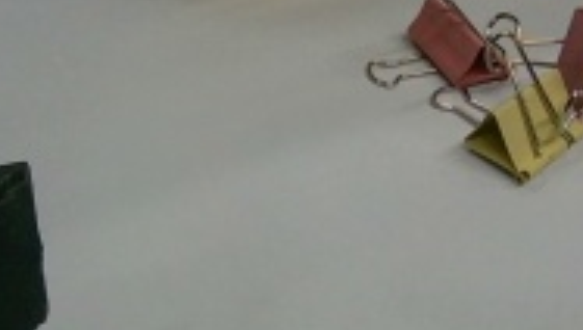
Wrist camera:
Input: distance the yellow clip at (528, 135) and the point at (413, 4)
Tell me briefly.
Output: Straight line: 11.4 cm.
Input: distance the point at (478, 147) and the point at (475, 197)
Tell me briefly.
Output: Straight line: 2.2 cm.
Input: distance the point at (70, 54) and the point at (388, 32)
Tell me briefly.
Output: Straight line: 13.8 cm.
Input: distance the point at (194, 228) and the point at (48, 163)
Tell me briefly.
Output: Straight line: 6.1 cm.
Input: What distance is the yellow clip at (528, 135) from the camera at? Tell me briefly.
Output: I'd say 23.5 cm.
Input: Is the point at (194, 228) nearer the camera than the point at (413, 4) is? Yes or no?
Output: Yes
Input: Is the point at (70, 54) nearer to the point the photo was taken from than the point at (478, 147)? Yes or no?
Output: No
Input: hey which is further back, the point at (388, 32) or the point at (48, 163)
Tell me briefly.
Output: The point at (388, 32), by depth.
